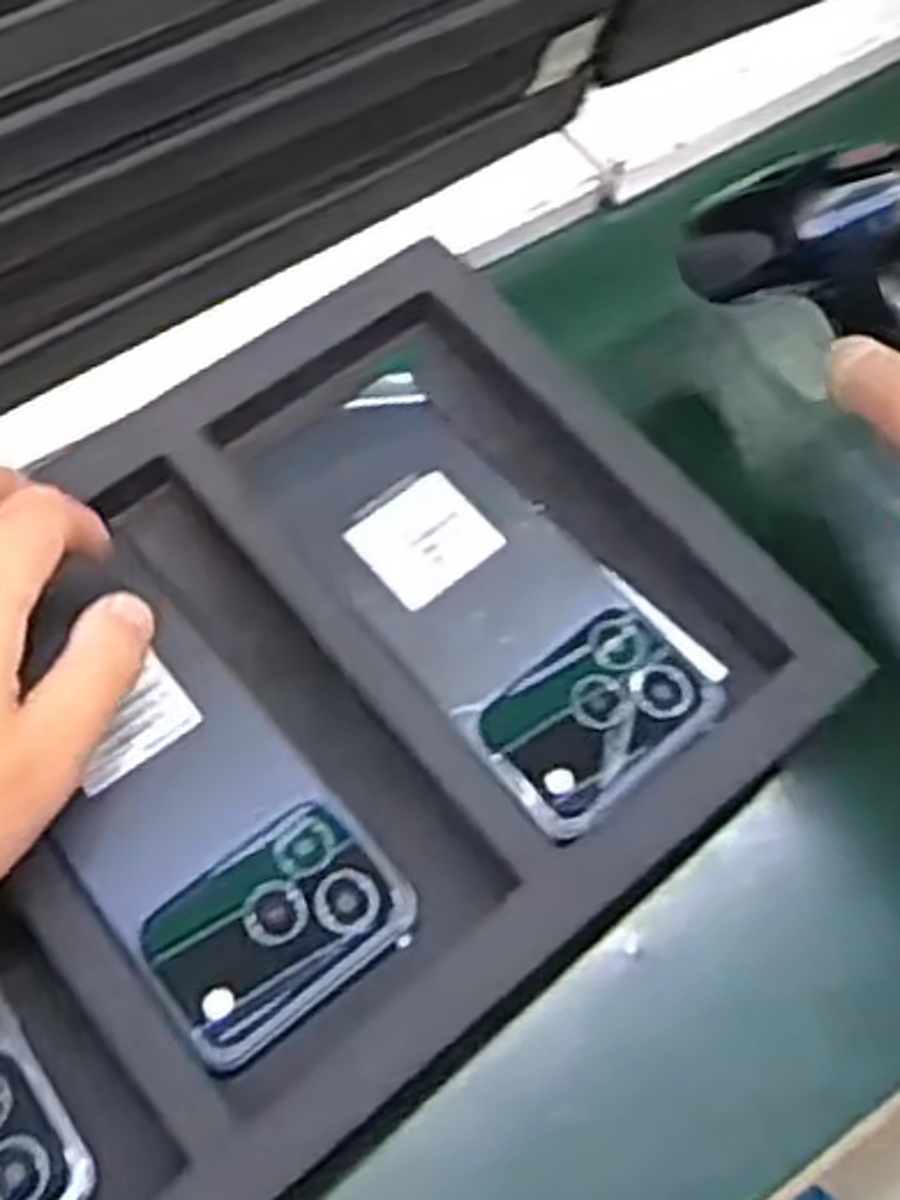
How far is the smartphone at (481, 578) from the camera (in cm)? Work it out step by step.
Edge pixels: (325, 407), (651, 769)
Real size parallel to the image plane: about 16.1 cm
Apparent size = sqrt((651 - 325)^2 + (769 - 407)^2) = 487 px
Focal length: about 1420 px
Depth = focal length * real size / apparent size = 1420 * 16.1 / 487 = 46.9 cm
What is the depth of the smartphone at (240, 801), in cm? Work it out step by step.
Edge pixels: (113, 567), (405, 945)
Real size parallel to the image plane: about 14.5 cm
Apparent size = sqrt((405 - 113)^2 + (945 - 567)^2) = 478 px
Depth = focal length * real size / apparent size = 1420 * 14.5 / 478 = 43.1 cm
